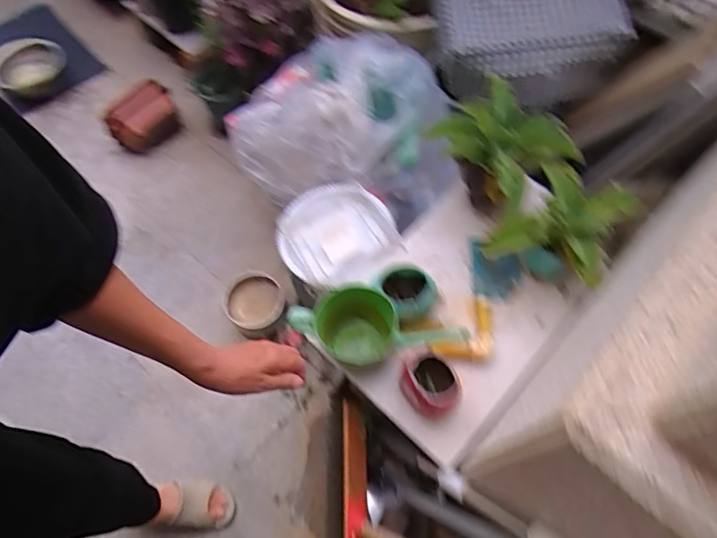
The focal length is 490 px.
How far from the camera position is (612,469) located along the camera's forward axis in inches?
14.56

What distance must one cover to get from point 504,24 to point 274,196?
2.388 ft

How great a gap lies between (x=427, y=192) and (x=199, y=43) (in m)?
0.922

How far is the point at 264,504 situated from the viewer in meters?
1.139

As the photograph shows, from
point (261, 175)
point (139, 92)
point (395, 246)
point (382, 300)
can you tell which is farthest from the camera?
point (139, 92)

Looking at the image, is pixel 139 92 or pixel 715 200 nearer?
pixel 715 200

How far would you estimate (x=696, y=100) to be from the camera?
0.852m

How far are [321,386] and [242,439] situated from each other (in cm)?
22.9

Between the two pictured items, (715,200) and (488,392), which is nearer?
(715,200)

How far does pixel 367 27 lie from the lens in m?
1.423

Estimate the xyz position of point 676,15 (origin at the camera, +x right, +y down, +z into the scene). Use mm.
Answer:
(899, -715, 1380)

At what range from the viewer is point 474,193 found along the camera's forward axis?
103.4 centimetres

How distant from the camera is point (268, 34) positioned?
54.62 inches

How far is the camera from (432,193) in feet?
4.175

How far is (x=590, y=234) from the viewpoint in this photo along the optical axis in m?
0.838

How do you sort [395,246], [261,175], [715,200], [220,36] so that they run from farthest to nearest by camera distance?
[220,36] > [261,175] > [395,246] > [715,200]

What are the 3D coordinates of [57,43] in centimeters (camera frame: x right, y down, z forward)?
(-110.2, -82.5, 179.3)

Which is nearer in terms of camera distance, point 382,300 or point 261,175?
point 382,300

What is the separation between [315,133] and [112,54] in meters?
1.176

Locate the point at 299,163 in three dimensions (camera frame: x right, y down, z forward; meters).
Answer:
(-0.137, -0.246, 1.141)

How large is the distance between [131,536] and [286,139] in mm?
956

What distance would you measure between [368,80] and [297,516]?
3.442 ft

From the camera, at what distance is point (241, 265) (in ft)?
4.624
